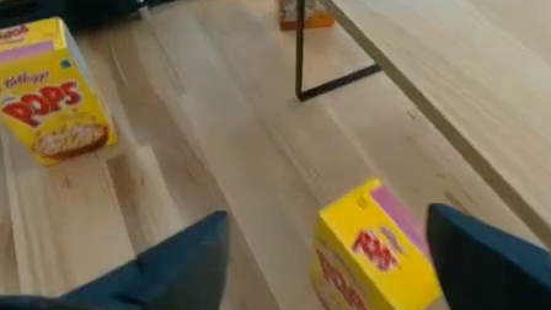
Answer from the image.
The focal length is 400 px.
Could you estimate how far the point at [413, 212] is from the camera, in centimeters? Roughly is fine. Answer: 35 cm
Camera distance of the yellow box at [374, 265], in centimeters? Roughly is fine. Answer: 20 cm
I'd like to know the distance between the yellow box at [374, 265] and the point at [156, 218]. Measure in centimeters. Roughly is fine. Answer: 22 cm
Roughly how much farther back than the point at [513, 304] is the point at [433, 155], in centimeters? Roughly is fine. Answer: 32 cm
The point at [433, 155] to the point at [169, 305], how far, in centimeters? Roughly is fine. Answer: 36 cm
